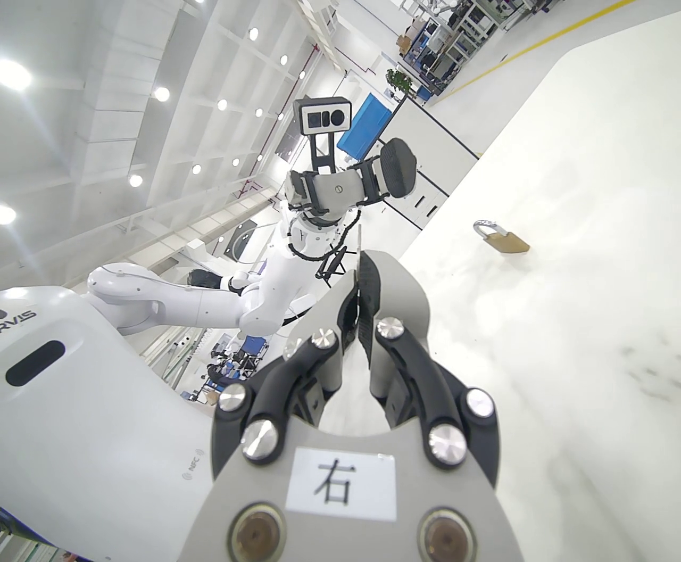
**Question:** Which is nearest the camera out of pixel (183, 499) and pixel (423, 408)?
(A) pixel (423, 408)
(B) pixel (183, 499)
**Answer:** (A)

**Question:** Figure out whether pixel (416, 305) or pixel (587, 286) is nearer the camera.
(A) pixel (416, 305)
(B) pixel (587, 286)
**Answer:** (A)

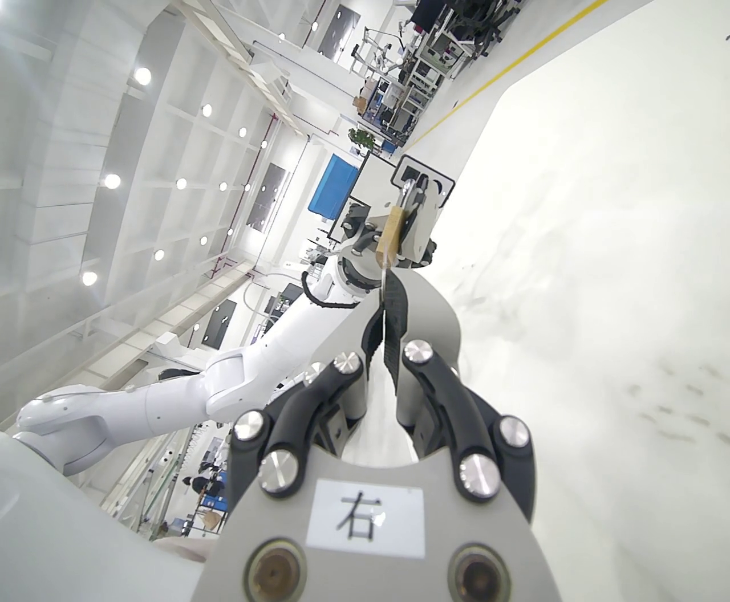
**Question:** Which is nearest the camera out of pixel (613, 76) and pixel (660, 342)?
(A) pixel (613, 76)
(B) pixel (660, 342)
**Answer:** (B)

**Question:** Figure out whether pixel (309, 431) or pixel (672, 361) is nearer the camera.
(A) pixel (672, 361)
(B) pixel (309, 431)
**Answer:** (B)

